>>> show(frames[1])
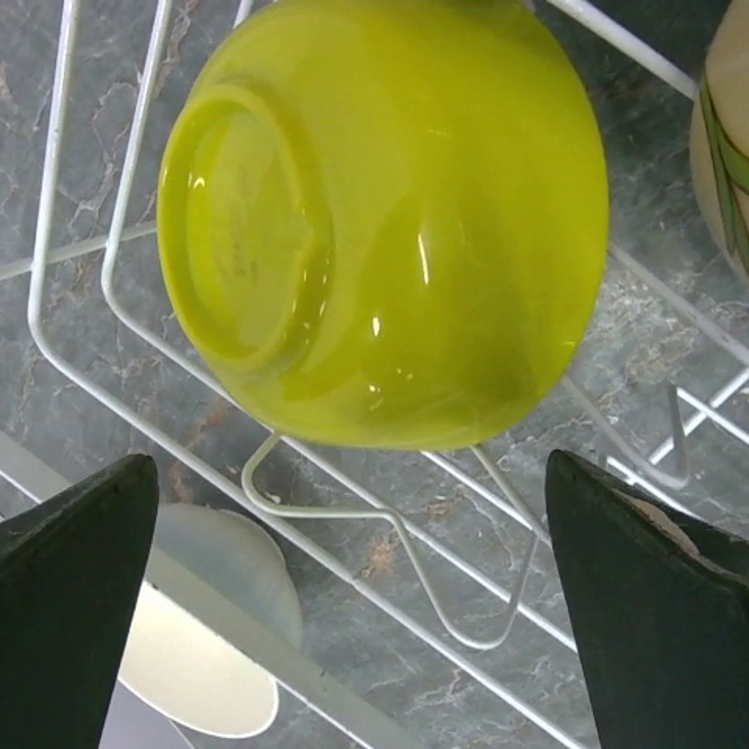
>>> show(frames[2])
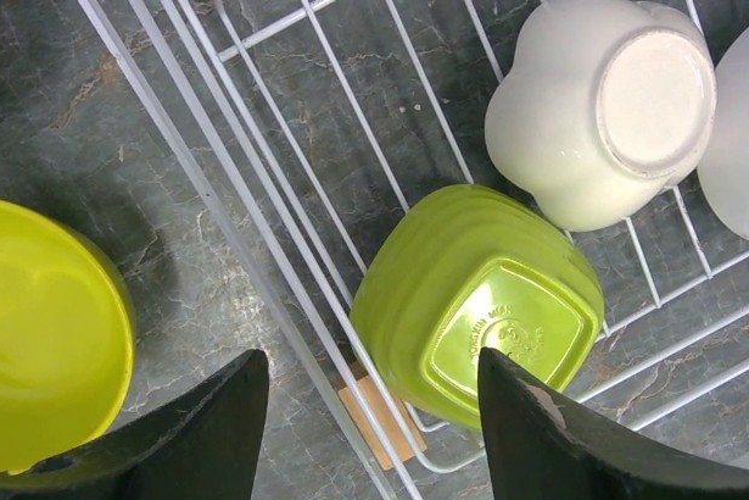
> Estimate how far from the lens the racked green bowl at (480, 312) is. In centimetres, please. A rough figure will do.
19 cm
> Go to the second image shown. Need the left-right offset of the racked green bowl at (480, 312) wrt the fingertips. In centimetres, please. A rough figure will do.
4 cm to the right
